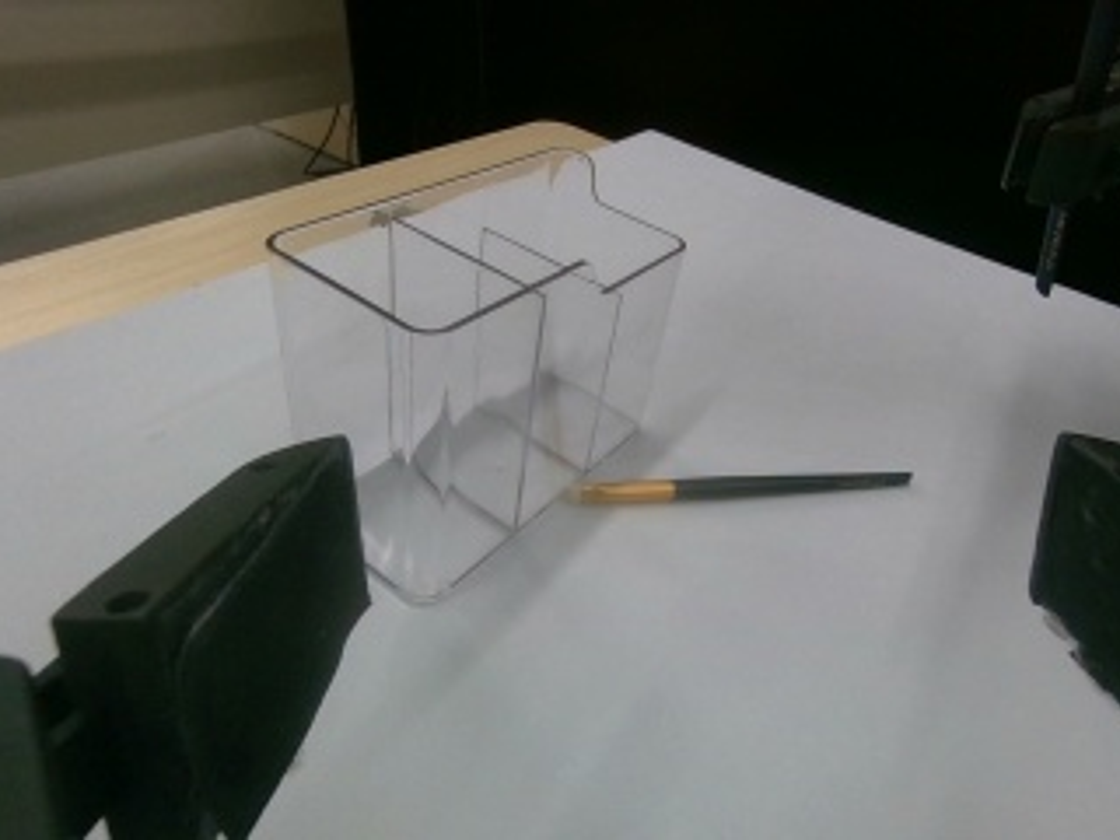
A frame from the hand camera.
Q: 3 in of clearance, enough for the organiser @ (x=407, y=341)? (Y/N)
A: N
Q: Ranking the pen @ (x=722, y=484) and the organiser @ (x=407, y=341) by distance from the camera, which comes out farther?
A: pen
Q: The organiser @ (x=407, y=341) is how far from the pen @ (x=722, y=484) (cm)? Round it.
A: 15
